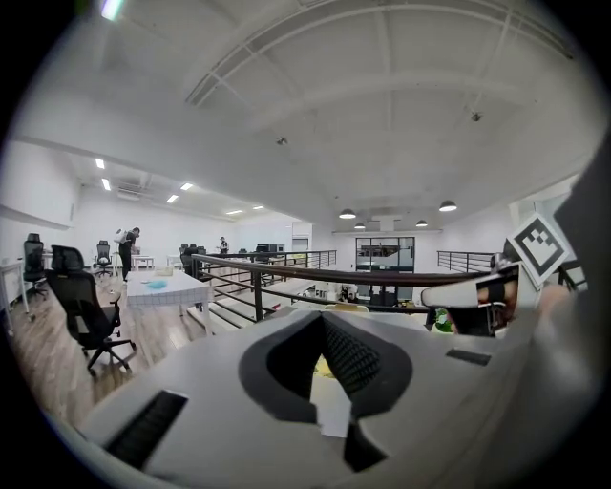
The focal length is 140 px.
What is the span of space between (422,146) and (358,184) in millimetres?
2079

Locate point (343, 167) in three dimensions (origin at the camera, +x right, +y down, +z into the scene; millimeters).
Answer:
(739, -1963, 3427)

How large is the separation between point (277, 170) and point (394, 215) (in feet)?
15.571

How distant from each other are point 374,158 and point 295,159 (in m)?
1.898

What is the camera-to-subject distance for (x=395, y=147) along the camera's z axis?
255.3 centimetres

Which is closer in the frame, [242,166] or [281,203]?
[242,166]

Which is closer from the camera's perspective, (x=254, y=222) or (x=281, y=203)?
(x=281, y=203)

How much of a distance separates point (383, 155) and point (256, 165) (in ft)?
9.249

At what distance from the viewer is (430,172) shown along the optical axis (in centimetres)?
299.2

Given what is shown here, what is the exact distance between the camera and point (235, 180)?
7.399 ft

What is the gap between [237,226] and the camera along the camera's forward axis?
5.770 meters

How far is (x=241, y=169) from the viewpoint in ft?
7.505

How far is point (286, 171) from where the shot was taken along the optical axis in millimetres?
3267

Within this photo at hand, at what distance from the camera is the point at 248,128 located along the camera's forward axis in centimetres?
213.6

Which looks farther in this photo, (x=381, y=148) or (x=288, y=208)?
(x=288, y=208)

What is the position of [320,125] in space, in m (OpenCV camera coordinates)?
(0.104, -2.187, 2.220)

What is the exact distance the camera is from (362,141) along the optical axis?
2.562 m

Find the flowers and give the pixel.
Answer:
(325, 368)
